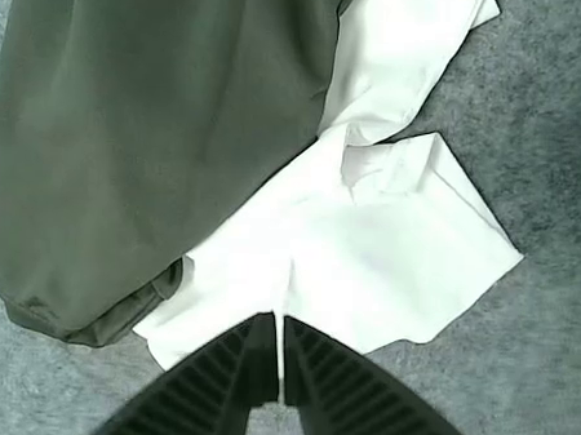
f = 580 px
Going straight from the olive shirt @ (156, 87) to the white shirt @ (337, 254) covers 10.2 cm.
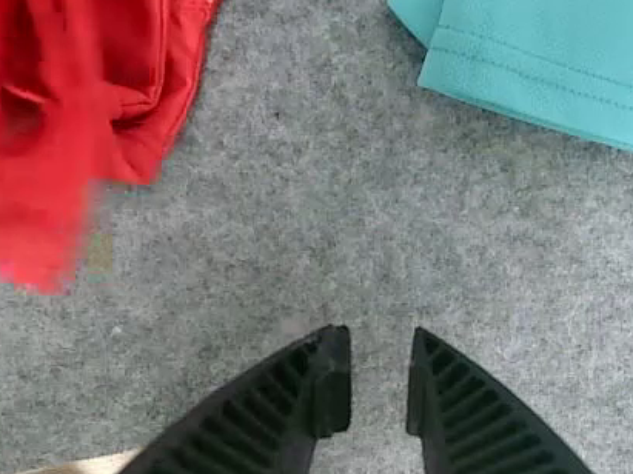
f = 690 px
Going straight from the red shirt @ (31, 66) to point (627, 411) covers 22.9 cm.
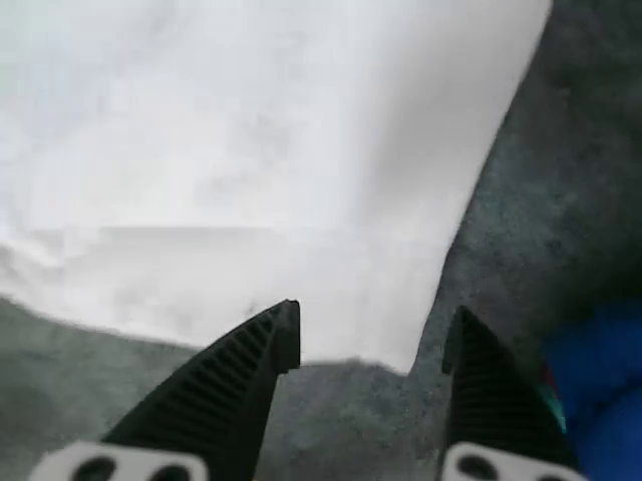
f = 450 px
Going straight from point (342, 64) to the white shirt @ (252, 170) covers 4.9 cm.
